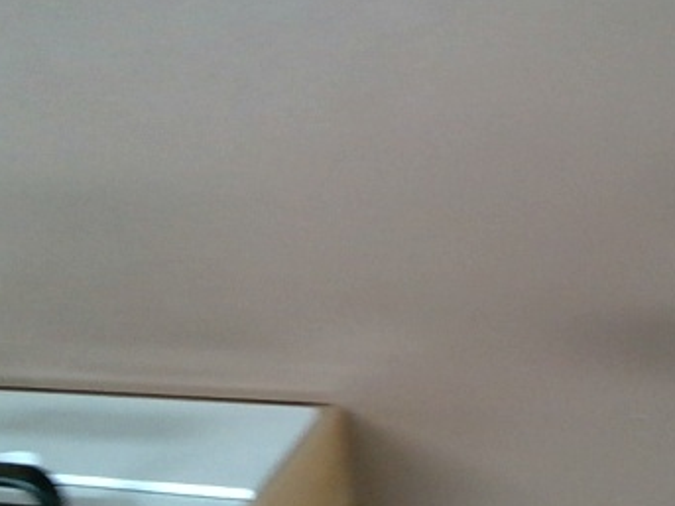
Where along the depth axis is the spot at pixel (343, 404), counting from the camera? 50.0 cm
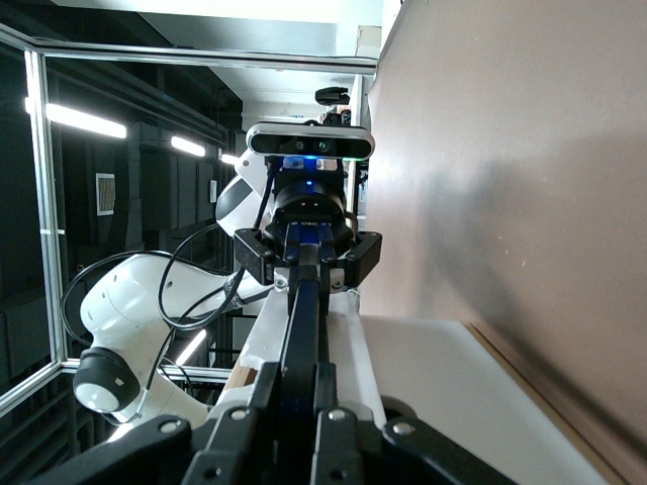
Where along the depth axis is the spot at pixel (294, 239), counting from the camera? 29.6 cm
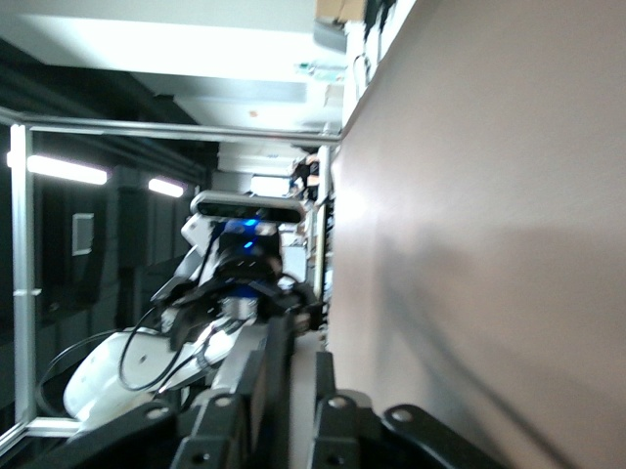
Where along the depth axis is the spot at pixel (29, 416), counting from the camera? 143.1 cm
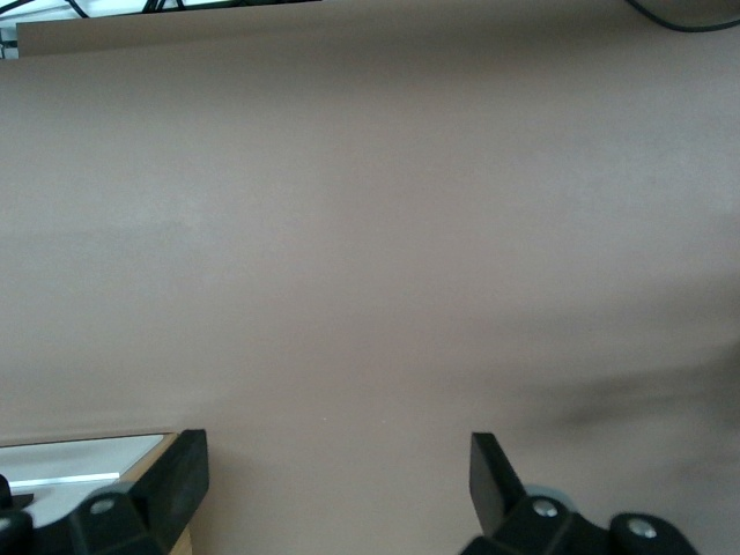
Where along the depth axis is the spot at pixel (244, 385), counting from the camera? 56.6 cm
